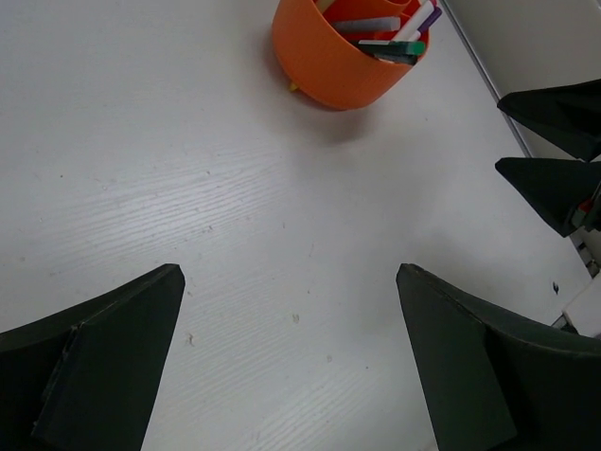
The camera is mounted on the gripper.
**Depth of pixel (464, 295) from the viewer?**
4.1 inches.

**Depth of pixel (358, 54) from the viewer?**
13.0 inches.

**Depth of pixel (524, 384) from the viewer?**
2.5 inches.

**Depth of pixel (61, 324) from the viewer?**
3.4 inches.

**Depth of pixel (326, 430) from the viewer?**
11.7 inches.

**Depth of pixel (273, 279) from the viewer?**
12.7 inches.

